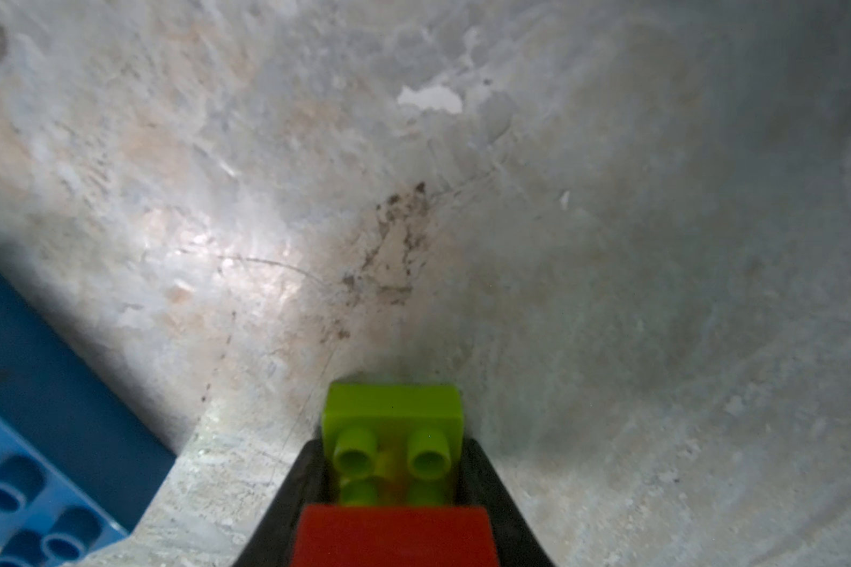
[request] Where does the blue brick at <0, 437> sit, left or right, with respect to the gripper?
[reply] left
